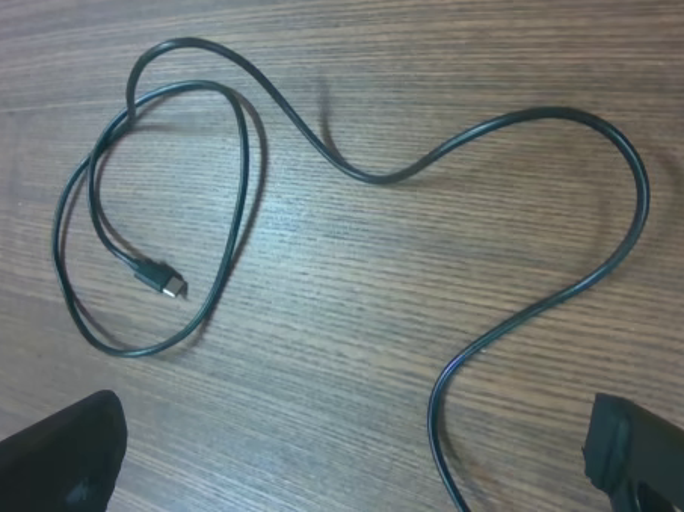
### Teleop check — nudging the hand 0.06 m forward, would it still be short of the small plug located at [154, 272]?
Yes.

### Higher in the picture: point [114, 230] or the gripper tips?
Point [114, 230].

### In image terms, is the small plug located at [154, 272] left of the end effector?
Yes.

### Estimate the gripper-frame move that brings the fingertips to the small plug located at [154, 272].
0.098 m left, 0.038 m down and 0.129 m forward.

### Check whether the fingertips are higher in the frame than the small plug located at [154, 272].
No.

